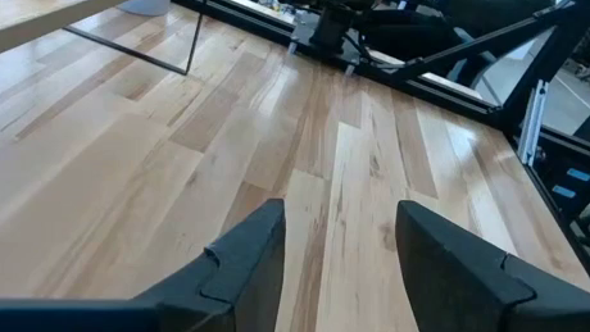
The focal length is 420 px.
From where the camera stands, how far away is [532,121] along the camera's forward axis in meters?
0.68

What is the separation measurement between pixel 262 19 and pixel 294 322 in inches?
23.40

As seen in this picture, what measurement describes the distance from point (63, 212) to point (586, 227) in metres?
2.82

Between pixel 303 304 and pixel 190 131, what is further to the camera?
pixel 190 131

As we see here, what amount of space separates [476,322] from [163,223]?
288 millimetres

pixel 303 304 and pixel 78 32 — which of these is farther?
pixel 78 32

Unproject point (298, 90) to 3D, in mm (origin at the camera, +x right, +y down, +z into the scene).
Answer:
(5, -109, 592)

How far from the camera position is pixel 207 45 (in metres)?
0.61

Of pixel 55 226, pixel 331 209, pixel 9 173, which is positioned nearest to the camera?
pixel 55 226

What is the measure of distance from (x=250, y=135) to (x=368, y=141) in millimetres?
166

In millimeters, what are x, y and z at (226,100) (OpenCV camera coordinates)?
(-82, -79, 504)

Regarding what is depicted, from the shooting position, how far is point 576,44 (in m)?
0.64

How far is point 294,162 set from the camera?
44.7 cm

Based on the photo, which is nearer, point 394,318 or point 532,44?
point 394,318

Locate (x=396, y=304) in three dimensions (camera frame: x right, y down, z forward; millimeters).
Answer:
(83, 112, 338)

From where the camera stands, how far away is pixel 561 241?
19.87 inches

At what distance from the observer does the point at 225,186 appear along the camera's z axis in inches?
14.97

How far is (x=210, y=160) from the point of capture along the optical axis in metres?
0.40

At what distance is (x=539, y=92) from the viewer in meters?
0.68

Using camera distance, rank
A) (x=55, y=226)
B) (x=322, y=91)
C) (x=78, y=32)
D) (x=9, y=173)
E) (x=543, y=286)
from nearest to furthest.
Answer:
(x=543, y=286) < (x=55, y=226) < (x=9, y=173) < (x=78, y=32) < (x=322, y=91)

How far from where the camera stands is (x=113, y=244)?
0.969ft

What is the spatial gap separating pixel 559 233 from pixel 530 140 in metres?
0.21
